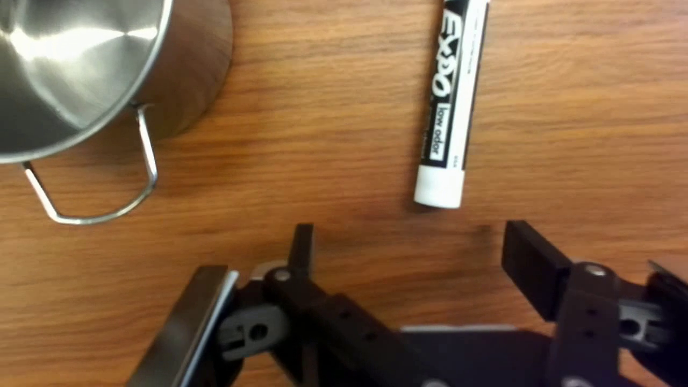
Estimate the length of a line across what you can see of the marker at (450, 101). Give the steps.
Actual size ~ 1.7 cm
Endpoints: (431, 98), (473, 105)
Apparent size = sqrt((473 - 431)**2 + (105 - 98)**2) = 43 px
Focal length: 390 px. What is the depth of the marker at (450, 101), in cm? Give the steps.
Depth = focal length * actual size / apparent size = 390 * 1.7 / 43 = 15.4 cm
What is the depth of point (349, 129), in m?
0.173
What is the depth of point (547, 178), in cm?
17.8
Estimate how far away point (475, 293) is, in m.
0.186
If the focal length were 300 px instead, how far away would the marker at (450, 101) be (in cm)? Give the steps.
Depth = focal length * actual size / apparent size = 300 * 1.7 / 43 = 11.9 cm
